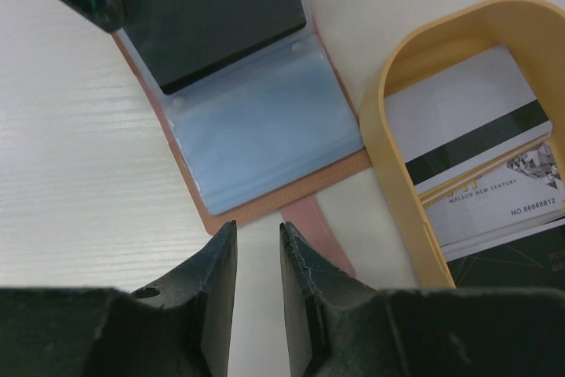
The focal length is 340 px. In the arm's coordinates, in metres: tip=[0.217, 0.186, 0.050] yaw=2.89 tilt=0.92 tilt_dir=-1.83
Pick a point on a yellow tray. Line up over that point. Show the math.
Yellow tray: pixel (530, 25)
Spot straight below the gripper: (257, 221)
Offset right in the image ~ 0.132 m
Offset up in the image ~ 0.097 m
Image right, in the arm's axes = (cos(yaw), sin(yaw)) = (cos(2.89), sin(2.89)) = (-0.969, 0.249)
Image up, in the arm's axes = (-sin(yaw), cos(yaw)) = (-0.249, -0.969)
Move = offset right * image right + offset up * image up = 0.132 * (-0.969, 0.249) + 0.097 * (-0.249, -0.969) = (-0.152, -0.061) m
New position = tip + move = (0.217, 0.186) + (-0.152, -0.061) = (0.065, 0.125) m
Length of the move = sqrt((-0.152)**2 + (-0.061)**2) = 0.164 m
Lined up before moving (within 0.02 m)? 0.164 >= 0.02, so no
